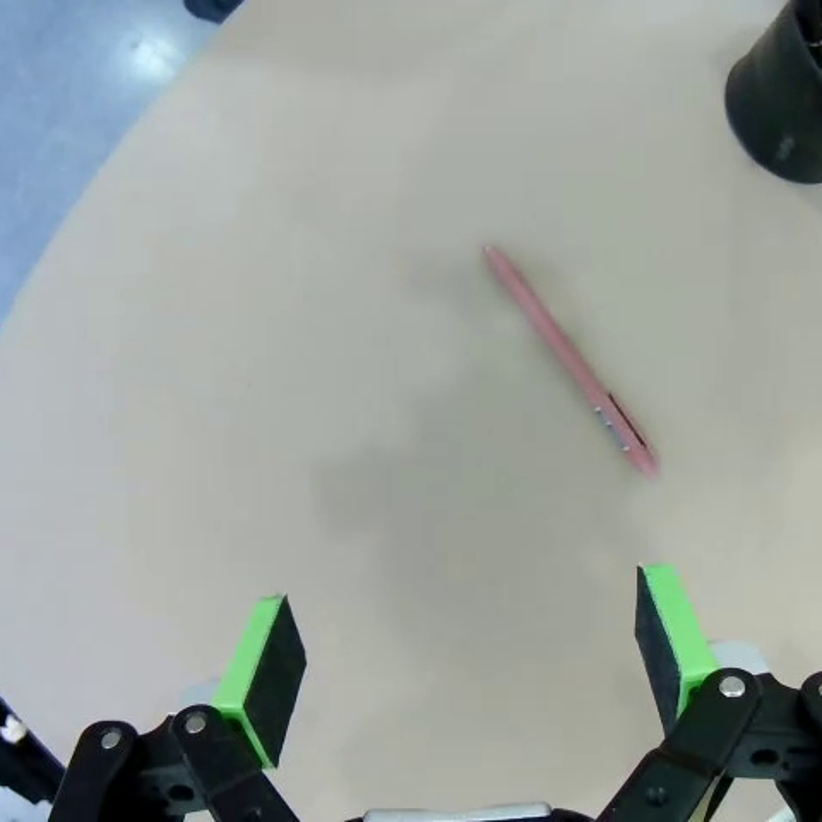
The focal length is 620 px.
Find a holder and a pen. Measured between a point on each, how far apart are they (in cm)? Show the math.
Holder: at (788, 107), depth: about 22.3 cm
Pen: at (572, 358), depth: about 30.0 cm
Difference across the image: about 14.1 cm
Depth difference = 30.0 - 22.3 = 7.7 cm
Distance = sqrt(difference across the image^2 + depth difference^2) = sqrt(14.1^2 + 7.7^2) = 16.1 cm
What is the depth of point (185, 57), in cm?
123.3
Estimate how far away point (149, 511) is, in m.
0.337
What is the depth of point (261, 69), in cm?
30.2
